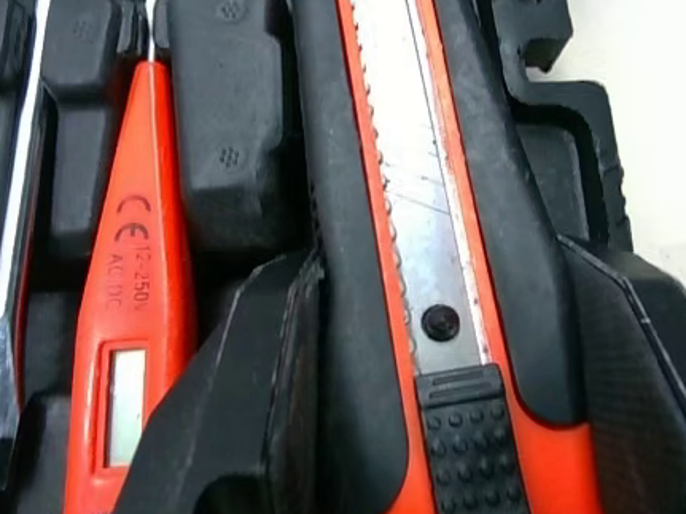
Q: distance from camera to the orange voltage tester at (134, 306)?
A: 9.5cm
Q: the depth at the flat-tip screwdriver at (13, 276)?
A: 10.3cm
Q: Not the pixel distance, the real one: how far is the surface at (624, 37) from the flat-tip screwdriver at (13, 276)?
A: 14.5cm
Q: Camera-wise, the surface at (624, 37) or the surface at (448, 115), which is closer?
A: The surface at (448, 115)
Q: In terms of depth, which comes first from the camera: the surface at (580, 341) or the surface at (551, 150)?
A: The surface at (580, 341)
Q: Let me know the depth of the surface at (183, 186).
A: 10.3cm
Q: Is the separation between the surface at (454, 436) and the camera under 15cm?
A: Yes
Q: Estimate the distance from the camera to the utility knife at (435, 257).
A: 8.9cm
